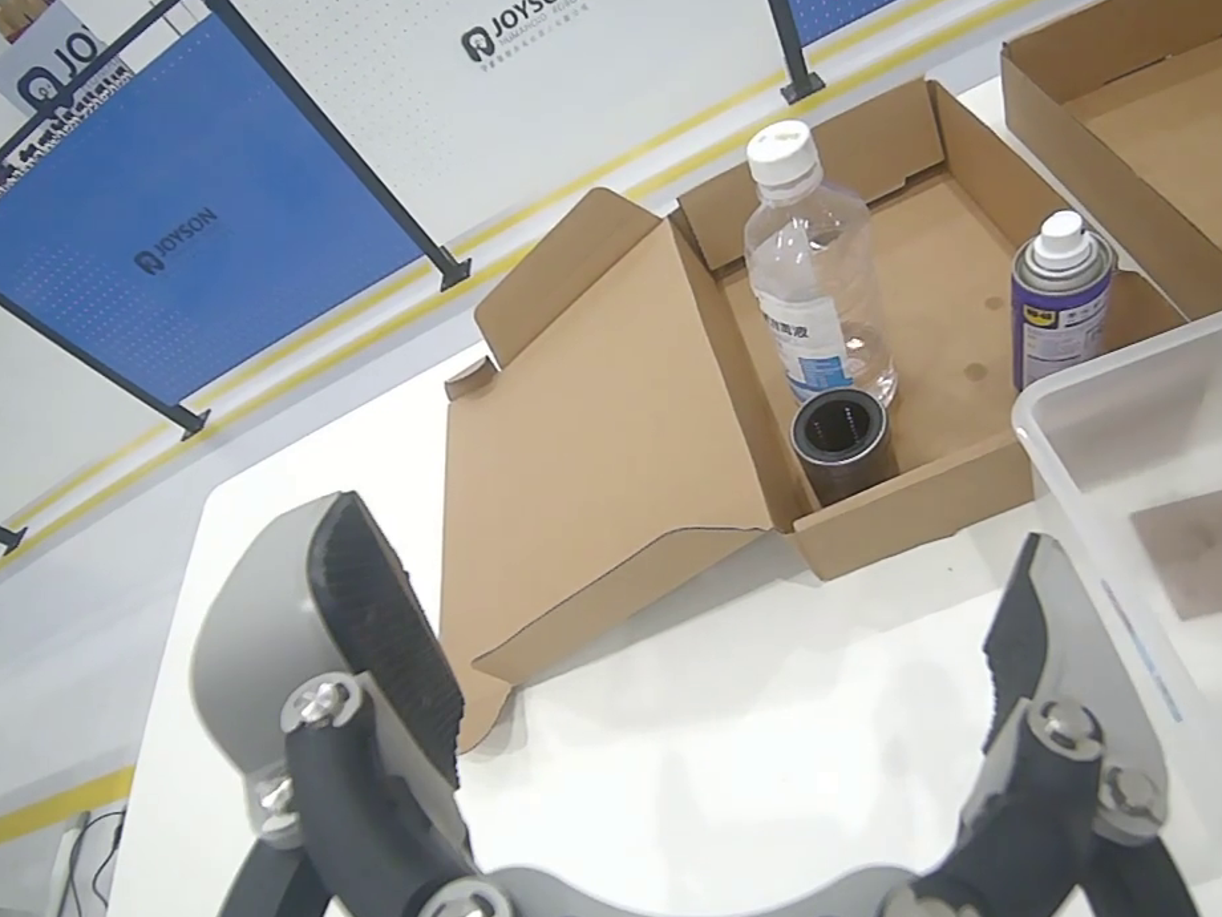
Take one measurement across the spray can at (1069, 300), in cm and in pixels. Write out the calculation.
True span: about 4.4 cm
Endpoints: (1011, 300), (1109, 300)
Span in the image = 1109 - 1011 = 98 px
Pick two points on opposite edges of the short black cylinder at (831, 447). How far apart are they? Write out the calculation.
True span: about 4.9 cm
Endpoints: (800, 462), (889, 420)
Span in the image = sqrt((889 - 800)^2 + (462 - 420)^2) = 98 px
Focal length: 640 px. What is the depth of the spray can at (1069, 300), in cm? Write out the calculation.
Depth = focal length * true span / span in the image = 640 * 4.4 / 98 = 28.7 cm
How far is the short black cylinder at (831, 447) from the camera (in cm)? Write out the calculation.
Depth = focal length * true span / span in the image = 640 * 4.9 / 98 = 32.0 cm
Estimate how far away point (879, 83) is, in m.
2.029
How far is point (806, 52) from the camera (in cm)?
220.4
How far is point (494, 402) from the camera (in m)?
0.553
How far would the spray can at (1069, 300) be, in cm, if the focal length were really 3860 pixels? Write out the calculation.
Depth = focal length * true span / span in the image = 3860 * 4.4 / 98 = 173.3 cm
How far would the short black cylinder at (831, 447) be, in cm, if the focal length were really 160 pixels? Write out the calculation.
Depth = focal length * true span / span in the image = 160 * 4.9 / 98 = 8.0 cm
